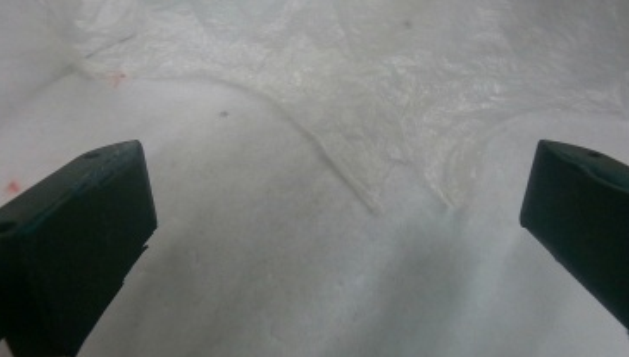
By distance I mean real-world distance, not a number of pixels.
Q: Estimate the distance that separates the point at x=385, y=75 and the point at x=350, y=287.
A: roughly 0.076 metres
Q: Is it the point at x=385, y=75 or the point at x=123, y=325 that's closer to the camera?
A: the point at x=123, y=325
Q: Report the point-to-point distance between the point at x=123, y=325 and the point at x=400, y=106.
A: roughly 0.105 metres
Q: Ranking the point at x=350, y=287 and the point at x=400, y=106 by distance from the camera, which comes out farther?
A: the point at x=400, y=106
